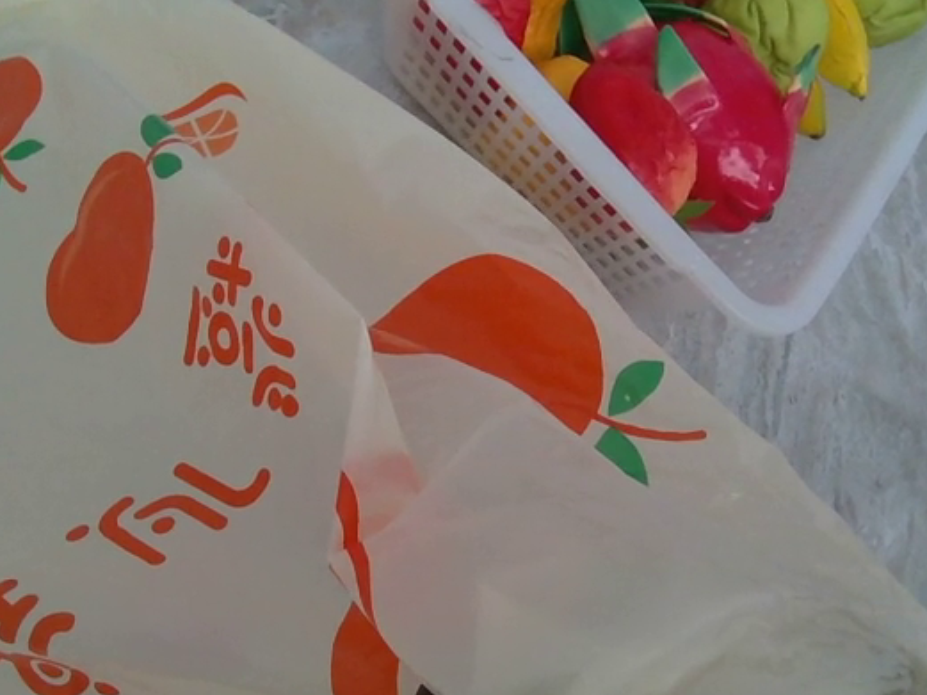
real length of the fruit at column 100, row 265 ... 63 millimeters
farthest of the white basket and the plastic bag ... the white basket
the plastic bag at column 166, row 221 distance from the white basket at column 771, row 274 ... 265 millimeters
